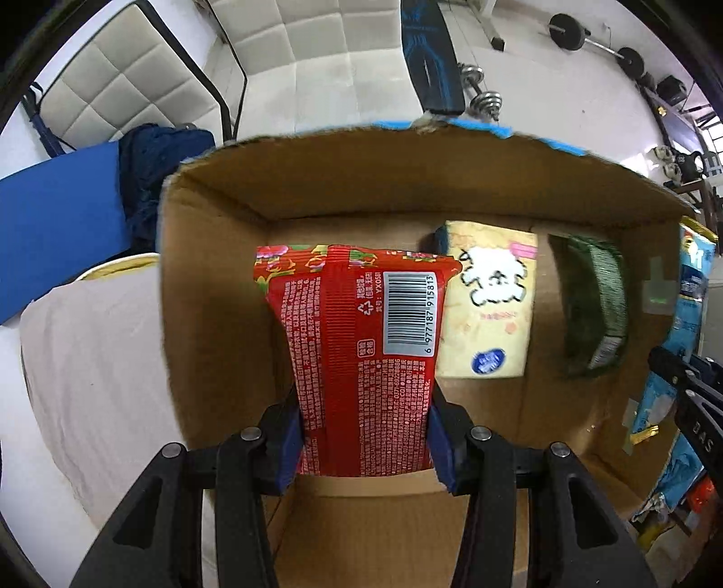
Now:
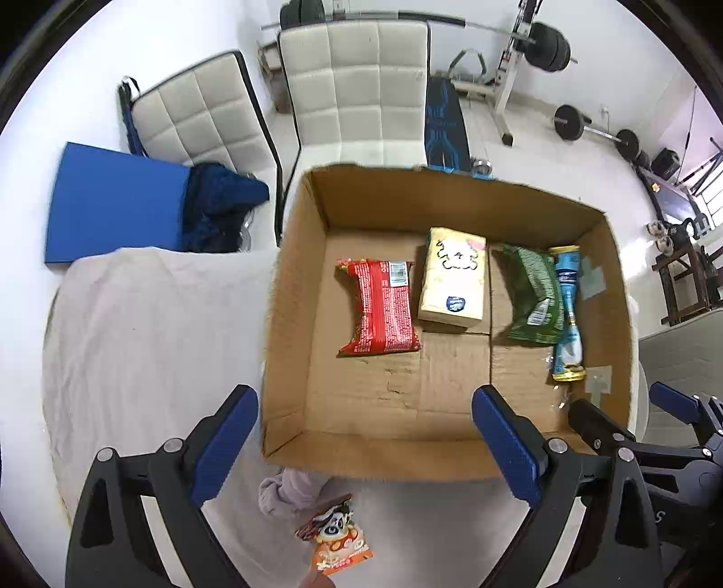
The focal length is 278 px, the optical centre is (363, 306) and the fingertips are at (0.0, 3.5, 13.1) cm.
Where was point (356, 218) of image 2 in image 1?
[308, 205]
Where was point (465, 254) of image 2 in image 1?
[507, 273]
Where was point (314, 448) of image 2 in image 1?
[304, 552]
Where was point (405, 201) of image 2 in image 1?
[395, 176]
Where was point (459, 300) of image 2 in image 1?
[494, 356]
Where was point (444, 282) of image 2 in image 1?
[473, 330]
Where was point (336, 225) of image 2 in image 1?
[279, 217]
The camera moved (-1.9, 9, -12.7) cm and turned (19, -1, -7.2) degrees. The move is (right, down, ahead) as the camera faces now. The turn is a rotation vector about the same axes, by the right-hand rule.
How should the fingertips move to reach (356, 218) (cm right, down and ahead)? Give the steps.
In image 1: (308, 205)
Lens distortion: small
Without the rotation = (308, 205) rotated by (-19, 1, 7.2) degrees = (323, 296)
Disparity in y = 296 - 218 = 78 px
Pixels from centre = 296 - 306 = -10 px
Depth = (focal length · move down - pixels from centre · move ahead) / disparity = (278 · 9 - (-10) · (-12.7)) / 78 = (2502 - 127) / 78 = 2375 / 78 = 30.4 cm
Right of the camera ≈ -0.8 cm
Down from the camera ≈ -10.1 cm
From the fingertips = (right, down, depth) - fingertips = (-0.8, -10.1, 30.4) - (0.0, 3.5, 13.1) = (-0.8, -13.6, 17.3) cm
Would closing now pinch that exact spot? no
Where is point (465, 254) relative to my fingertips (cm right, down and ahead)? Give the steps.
In image 1: (507, 273)
Lens distortion: significant, but it mostly cancels in the depth
Without the rotation = (507, 273) rotated by (-19, 1, 7.2) degrees = (514, 386)
Disparity in y = 386 - 254 = 132 px
Pixels from centre = 386 - 306 = 80 px
Depth = (focal length · move down - pixels from centre · move ahead) / disparity = (278 · 9 - 80 · (-12.7)) / 132 = (2502 - (-1016)) / 132 = 3518 / 132 = 26.7 cm
Right of the camera ≈ 10.4 cm
Down from the camera ≈ -5.4 cm
From the fingertips = (right, down, depth) - fingertips = (10.4, -5.4, 26.7) - (0.0, 3.5, 13.1) = (10.4, -8.9, 13.6) cm
Would closing now pinch that exact spot? no
